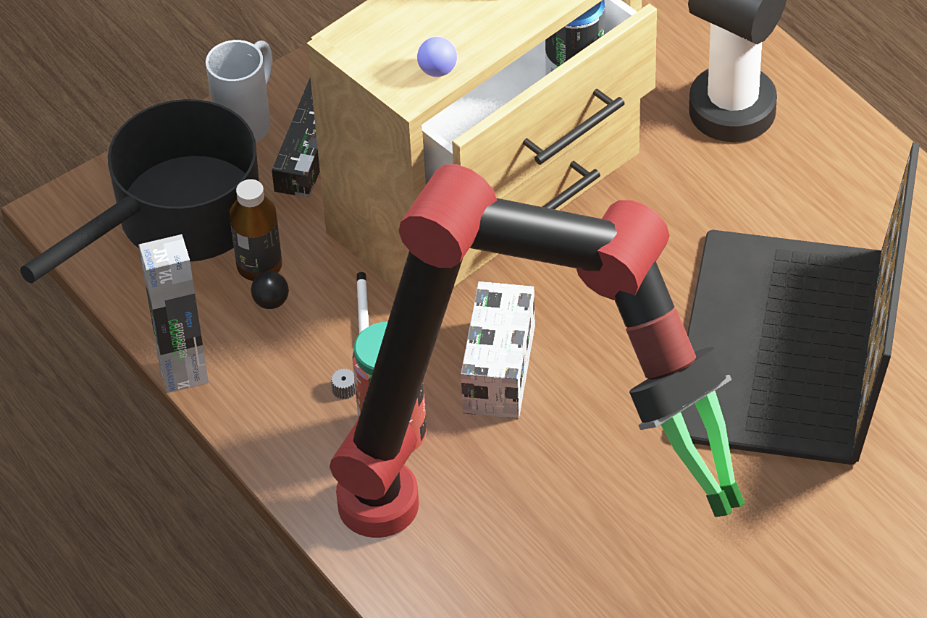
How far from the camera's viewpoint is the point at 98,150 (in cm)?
495.2

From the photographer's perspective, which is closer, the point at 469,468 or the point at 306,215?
the point at 469,468

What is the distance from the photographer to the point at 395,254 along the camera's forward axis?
344.9 cm

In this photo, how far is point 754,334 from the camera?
3.426 m

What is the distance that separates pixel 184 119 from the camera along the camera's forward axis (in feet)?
11.784

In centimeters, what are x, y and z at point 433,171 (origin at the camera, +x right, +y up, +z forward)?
(-3.2, 14.8, 332.8)

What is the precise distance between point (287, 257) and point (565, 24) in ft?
1.447

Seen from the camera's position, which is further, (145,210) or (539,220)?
(145,210)

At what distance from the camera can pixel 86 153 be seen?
4.948 meters

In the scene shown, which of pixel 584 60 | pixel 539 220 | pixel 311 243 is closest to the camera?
pixel 539 220

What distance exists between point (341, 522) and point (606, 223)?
0.543 metres

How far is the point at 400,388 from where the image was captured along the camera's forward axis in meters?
3.078

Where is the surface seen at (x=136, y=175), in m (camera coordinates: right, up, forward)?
(-0.383, 0.157, 3.614)

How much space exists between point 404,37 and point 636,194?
403mm

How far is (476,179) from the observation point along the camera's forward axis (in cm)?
286.3

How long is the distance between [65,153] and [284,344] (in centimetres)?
158.5

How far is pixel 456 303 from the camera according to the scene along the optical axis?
3.485m

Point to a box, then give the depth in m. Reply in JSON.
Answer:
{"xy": [174, 312], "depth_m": 3.318}
